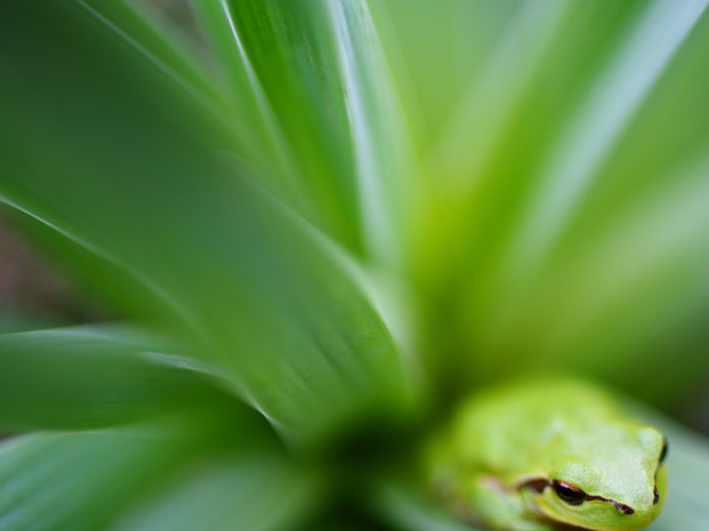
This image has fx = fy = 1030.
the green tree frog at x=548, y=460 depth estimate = 13.5 cm
